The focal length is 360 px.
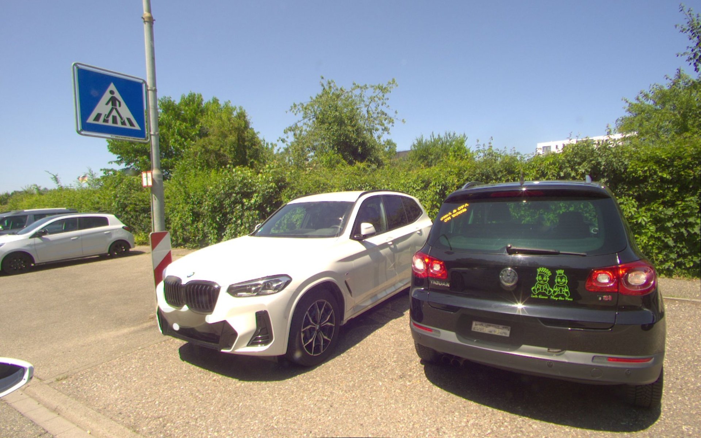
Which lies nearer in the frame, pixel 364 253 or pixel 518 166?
pixel 364 253

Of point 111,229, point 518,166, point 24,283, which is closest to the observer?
point 518,166

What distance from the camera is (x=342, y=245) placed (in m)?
3.97

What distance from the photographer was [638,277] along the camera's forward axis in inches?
87.7

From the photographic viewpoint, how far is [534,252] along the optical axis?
2.29 metres

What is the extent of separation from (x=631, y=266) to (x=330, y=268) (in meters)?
2.40

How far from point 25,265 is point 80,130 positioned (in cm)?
810

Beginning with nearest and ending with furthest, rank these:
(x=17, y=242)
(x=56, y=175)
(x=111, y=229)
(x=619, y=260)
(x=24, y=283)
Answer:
(x=619, y=260) < (x=24, y=283) < (x=17, y=242) < (x=111, y=229) < (x=56, y=175)

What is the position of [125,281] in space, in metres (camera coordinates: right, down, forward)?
(-4.93, 1.17, 7.82)

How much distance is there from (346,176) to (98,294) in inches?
250

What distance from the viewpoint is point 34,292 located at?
715cm

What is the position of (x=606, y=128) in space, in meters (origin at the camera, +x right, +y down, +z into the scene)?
(4.79, -1.76, 6.70)

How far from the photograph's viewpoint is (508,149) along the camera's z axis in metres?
7.62

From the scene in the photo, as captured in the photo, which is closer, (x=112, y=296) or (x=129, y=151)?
(x=112, y=296)

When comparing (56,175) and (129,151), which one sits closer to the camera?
(56,175)

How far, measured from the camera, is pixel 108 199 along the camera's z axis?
16.4 metres

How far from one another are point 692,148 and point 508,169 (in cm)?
292

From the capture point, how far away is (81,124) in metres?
4.34

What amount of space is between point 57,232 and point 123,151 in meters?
17.4

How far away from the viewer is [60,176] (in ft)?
72.5

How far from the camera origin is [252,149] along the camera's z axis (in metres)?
17.2

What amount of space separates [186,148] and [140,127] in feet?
71.2

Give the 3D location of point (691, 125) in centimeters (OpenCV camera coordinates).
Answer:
(758, -215, 797)
